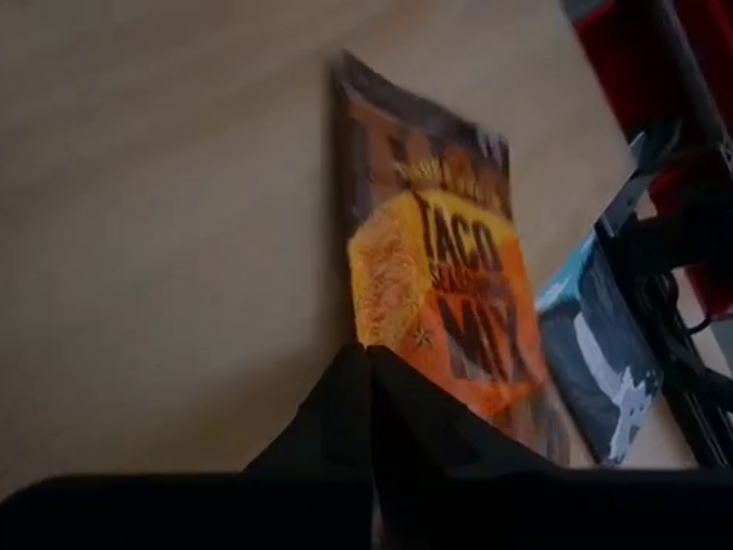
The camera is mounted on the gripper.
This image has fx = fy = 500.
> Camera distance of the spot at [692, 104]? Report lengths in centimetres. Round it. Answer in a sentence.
Along the camera's viewing axis, the spot at [692, 104] is 162 centimetres out.
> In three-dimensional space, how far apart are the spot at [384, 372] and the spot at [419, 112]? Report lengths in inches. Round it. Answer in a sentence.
The actual distance between the spot at [384, 372] and the spot at [419, 112] is close to 4 inches.
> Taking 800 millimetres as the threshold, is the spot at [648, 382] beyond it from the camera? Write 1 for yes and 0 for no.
0
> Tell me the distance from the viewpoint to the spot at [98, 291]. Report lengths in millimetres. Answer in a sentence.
Relative to the camera, the spot at [98, 291] sits at a depth of 92 millimetres.
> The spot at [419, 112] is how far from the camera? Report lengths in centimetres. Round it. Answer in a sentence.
Along the camera's viewing axis, the spot at [419, 112] is 16 centimetres out.
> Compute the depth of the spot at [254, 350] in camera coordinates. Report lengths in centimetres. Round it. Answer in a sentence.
The estimated depth of the spot at [254, 350] from the camera is 11 centimetres.
